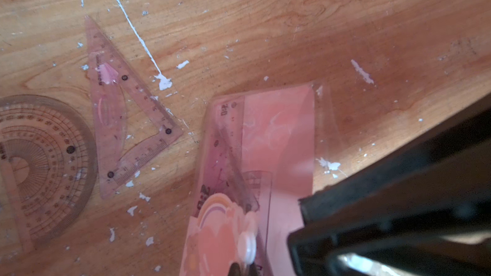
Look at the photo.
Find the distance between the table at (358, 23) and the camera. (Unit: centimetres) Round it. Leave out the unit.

20

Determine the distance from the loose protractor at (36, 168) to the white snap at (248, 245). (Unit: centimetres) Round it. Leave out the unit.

15

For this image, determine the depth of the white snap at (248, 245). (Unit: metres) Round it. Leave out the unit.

0.10

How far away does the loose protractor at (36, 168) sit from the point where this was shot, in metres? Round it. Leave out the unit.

0.14

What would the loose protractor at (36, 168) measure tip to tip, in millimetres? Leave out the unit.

91

